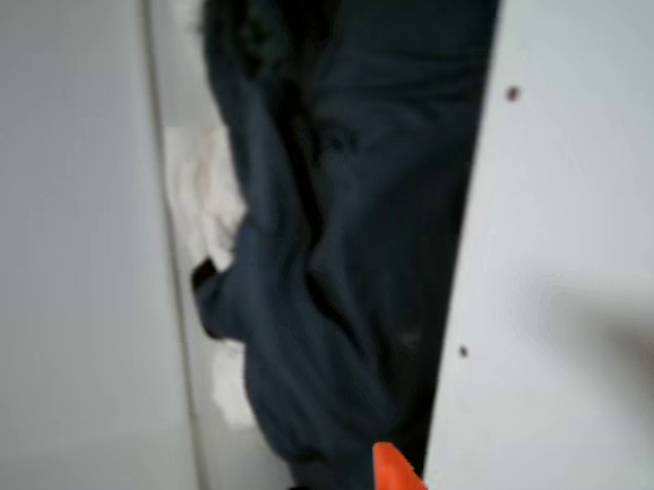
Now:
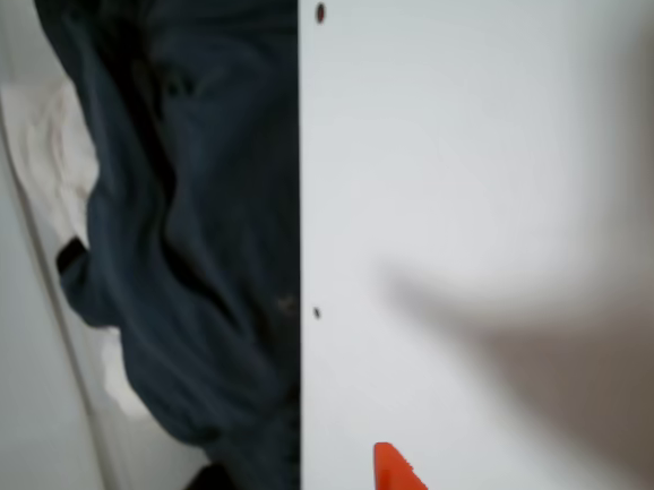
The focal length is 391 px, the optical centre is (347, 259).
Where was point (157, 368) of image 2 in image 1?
[277, 383]
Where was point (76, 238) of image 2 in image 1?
[209, 259]
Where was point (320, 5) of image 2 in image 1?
[514, 87]
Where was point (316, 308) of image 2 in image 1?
[463, 346]
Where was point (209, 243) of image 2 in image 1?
[349, 276]
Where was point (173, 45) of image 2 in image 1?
[344, 108]
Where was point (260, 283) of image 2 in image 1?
[390, 316]
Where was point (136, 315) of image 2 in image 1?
[270, 332]
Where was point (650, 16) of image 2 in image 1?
out of view
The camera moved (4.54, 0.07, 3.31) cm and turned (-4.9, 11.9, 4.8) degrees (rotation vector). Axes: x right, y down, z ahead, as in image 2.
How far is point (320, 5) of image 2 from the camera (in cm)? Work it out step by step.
In image 1: (514, 87)
Lens distortion: small
Without the rotation = (514, 87) rotated by (4.9, -11.9, -4.8) degrees = (414, 47)
Disparity in x = 414 − 320 = 94 px
Pixels from centre = 414 − 347 = 67 px
Depth = (focal length × move right − pixels from centre × move ahead) / disparity = (391 × 4.54 − 67 × 3.31) / 94 = (1775.14 − 221.77) / 94 = 1553.37 / 94 = 16.5 cm
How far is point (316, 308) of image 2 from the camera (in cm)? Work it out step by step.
In image 1: (463, 346)
Lens distortion: small
Without the rotation = (463, 346) rotated by (4.9, -11.9, -4.8) degrees = (383, 303)
Disparity in x = 383 − 316 = 67 px
Pixels from centre = 383 − 347 = 36 px
Depth = (focal length × move right − pixels from centre × move ahead) / disparity = (391 × 4.54 − 36 × 3.31) / 67 = (1775.14 − 119.16) / 67 = 1655.98 / 67 = 24.7 cm
